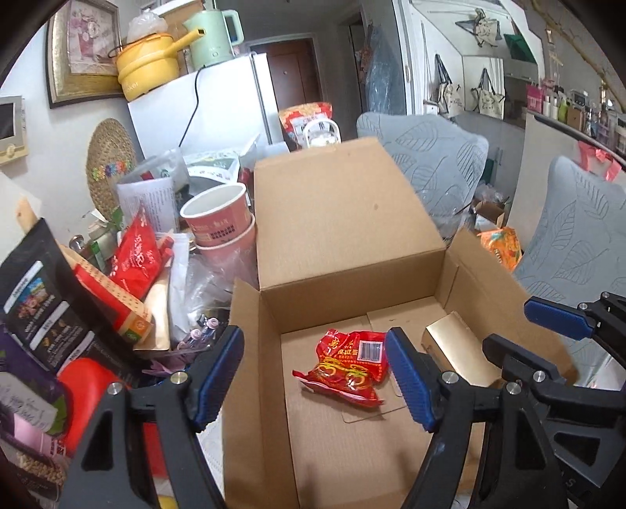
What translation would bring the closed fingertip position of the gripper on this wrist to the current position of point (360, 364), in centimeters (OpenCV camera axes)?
(5.1, 6.9, 10.0)

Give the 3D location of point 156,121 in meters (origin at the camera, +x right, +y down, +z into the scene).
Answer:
(-0.516, -0.477, 0.568)

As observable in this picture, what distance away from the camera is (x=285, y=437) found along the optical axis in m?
0.188

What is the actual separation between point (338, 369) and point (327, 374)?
1.2cm

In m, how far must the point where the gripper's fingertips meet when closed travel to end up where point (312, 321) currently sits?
0.172

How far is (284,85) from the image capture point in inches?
109.14

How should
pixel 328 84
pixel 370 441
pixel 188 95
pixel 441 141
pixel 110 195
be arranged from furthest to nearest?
pixel 328 84 > pixel 188 95 > pixel 441 141 > pixel 110 195 > pixel 370 441

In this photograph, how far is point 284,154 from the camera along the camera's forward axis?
38.2cm

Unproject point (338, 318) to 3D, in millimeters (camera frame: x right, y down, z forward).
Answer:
(35, 70, 303)

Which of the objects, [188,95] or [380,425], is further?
[188,95]

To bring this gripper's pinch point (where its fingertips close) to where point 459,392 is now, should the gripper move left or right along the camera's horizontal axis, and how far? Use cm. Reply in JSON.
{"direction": "right", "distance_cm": 5.1}

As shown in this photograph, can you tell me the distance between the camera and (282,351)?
28.8cm

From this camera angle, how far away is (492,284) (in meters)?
0.190

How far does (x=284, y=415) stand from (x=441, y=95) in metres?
1.990

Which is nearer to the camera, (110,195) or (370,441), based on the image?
(370,441)

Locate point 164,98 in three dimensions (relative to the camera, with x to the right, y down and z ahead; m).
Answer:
(-0.478, -0.540, 0.530)

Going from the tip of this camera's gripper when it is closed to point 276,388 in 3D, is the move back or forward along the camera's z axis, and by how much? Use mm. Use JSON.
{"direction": "forward", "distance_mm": 86}

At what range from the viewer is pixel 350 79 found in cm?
218.9

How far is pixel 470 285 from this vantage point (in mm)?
225

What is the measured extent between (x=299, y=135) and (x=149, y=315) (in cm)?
60.9

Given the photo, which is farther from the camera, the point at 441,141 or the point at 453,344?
the point at 441,141

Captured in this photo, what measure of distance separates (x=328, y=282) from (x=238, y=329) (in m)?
0.167

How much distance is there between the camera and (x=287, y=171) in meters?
0.355

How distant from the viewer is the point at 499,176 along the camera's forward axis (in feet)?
4.677

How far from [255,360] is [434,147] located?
0.567 m

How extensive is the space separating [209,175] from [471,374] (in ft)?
1.757

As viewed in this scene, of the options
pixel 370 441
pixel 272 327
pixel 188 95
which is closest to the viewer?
pixel 370 441
